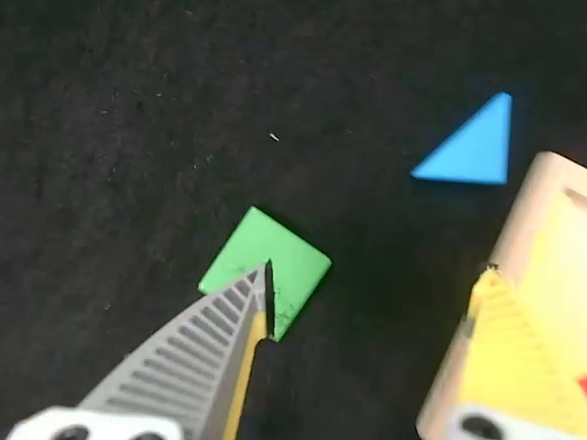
In this picture, how far from the camera is the spot at (148, 354)? Reply in plain English.
It's roughly 9.3 cm from the lens.

For the spot at (522, 366) and the spot at (355, 45), which is farther from the camera? Reply in plain English.
The spot at (355, 45), I'd say.

The spot at (420, 370) — depth? Reply in plain English.
The depth is 18.1 cm.

Not the pixel distance, the real one: how far is the spot at (420, 370) from the spot at (322, 389)? Reply in plain English.
Looks like 3.9 cm.

the depth at the spot at (171, 159)? Reply in plain English.
Estimated at 17.0 cm.

What's the length of the vector from the spot at (355, 45) to the spot at (148, 354)? Reply in plain English.
13.6 cm or so.

From where this photo was taken, how far away is the spot at (322, 389)? Reply in plain English.
The depth is 17.7 cm.

